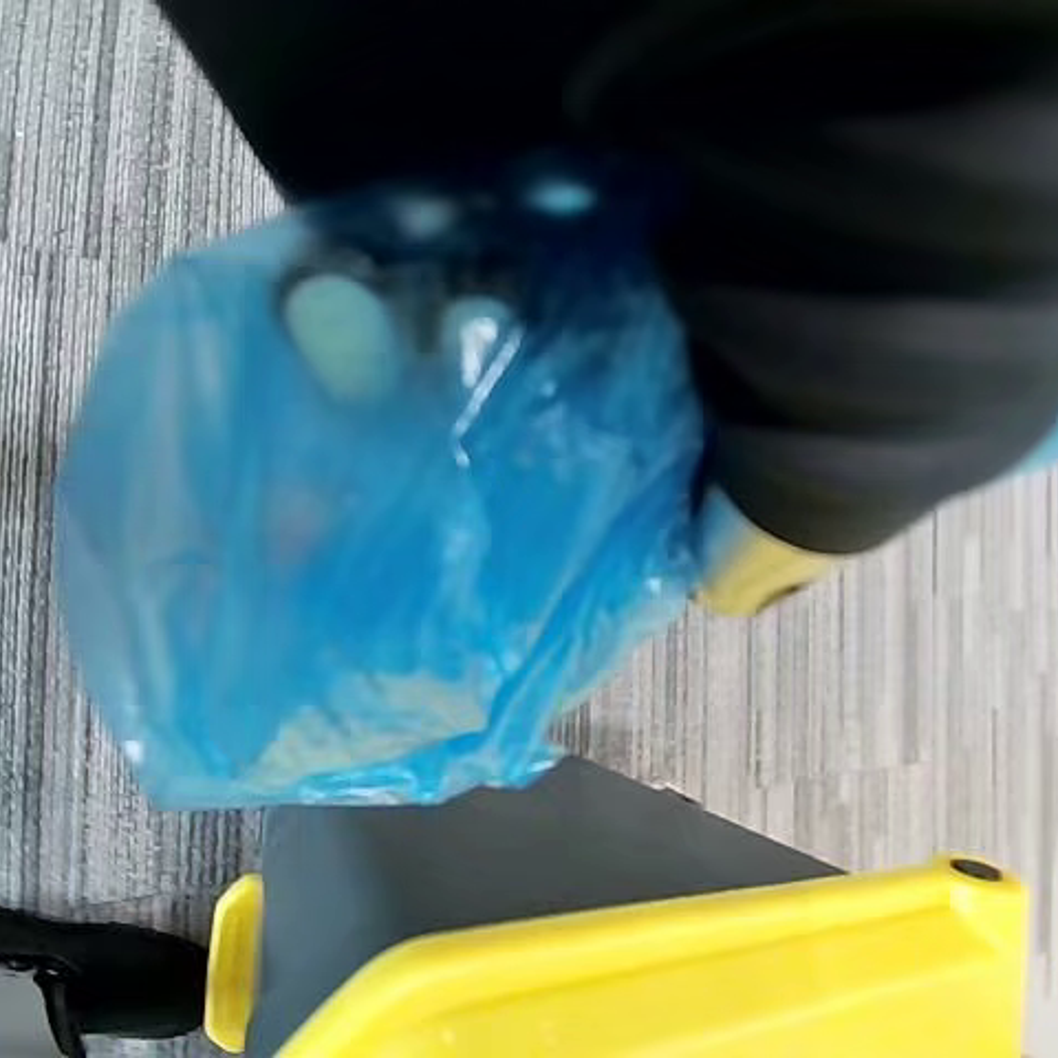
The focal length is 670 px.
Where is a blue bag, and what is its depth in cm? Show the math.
Pixel: (373, 486)
Edges: (319, 207), (440, 798)
Size in pixels = √((440 − 319)² + (798 − 207)²) = 603 px
Physical size ≈ 7.8 cm
Depth = focal length × physical size / size in pixels = 670 × 7.8 / 603 = 8.7 cm
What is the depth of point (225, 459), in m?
0.081
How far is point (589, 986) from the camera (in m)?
0.197
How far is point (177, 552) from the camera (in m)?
0.081
